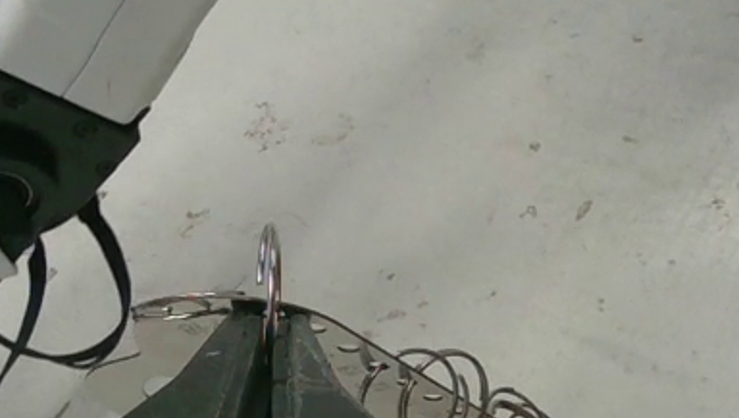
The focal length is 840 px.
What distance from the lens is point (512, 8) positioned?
468mm

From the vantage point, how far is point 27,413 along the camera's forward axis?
42.4cm

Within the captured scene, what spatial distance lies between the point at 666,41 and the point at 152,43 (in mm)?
280

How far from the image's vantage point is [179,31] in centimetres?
23.6

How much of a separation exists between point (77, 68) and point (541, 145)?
0.243m

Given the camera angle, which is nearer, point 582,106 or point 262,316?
point 262,316

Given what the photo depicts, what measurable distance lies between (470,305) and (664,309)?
80 mm

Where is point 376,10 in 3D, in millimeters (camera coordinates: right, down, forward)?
(3, -119, 506)

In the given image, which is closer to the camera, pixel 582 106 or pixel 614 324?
pixel 614 324

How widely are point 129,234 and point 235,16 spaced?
16.9 cm

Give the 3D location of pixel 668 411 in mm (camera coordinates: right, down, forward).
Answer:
(113, 77, 323)

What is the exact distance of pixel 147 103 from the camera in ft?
0.815

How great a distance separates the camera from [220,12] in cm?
55.7

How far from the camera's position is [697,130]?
1.272ft

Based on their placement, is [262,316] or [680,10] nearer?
[262,316]

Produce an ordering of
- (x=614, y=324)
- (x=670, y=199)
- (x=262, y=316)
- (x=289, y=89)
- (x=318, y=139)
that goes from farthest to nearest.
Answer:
1. (x=289, y=89)
2. (x=318, y=139)
3. (x=670, y=199)
4. (x=614, y=324)
5. (x=262, y=316)

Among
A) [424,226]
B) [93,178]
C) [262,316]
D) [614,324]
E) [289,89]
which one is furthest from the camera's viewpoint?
[289,89]

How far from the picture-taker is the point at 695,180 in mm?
374

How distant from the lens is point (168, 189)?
48.1 centimetres

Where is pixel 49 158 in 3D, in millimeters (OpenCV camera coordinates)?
(-98, -15, 247)

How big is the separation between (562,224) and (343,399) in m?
0.299

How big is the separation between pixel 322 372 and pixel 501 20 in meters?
0.386

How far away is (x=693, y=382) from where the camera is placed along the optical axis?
32.7 cm
